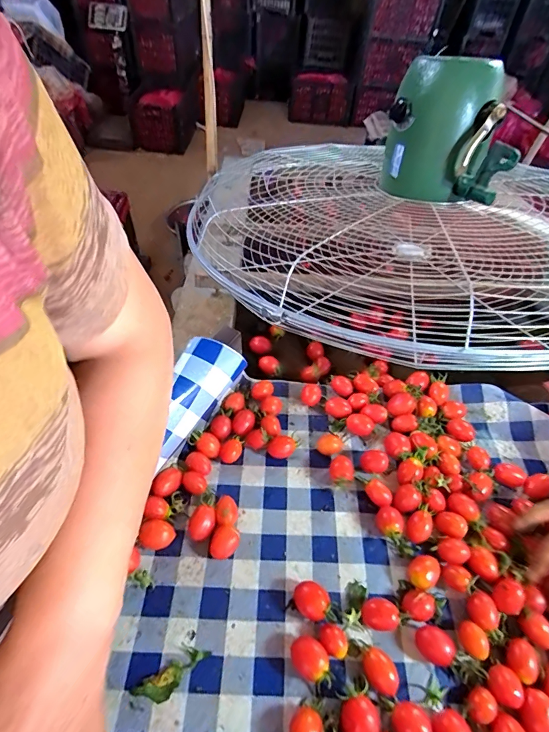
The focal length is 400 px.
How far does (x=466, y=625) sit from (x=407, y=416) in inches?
8.26

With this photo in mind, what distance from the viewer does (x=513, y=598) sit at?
34.1 centimetres

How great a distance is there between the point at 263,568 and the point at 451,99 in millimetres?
636

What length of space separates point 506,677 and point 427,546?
10.6 cm

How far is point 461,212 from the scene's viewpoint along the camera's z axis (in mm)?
710

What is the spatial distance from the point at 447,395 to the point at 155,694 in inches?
16.86

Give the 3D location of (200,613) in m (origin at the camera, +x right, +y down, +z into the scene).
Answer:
(-0.063, 0.212, 0.340)

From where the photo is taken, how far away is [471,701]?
11.96 inches

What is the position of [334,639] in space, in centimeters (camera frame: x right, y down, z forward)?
(4.9, 22.1, 32.1)

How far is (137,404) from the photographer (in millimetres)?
270

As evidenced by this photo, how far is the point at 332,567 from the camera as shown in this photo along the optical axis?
371 millimetres

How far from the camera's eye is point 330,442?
0.444 m

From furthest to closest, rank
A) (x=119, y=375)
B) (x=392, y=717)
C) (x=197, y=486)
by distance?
(x=197, y=486) > (x=392, y=717) > (x=119, y=375)

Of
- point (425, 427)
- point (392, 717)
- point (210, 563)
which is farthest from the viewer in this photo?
point (425, 427)

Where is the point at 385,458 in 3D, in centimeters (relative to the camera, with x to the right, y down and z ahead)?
(12.0, 10.1, 43.1)

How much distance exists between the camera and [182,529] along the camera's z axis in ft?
1.266

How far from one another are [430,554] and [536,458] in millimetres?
192

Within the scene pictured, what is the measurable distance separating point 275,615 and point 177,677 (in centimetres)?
8.8

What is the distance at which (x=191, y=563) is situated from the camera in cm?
36.6

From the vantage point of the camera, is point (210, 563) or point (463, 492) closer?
point (210, 563)

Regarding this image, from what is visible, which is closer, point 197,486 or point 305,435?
point 197,486

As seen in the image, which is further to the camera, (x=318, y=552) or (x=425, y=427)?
(x=425, y=427)

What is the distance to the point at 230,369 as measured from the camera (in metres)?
0.400
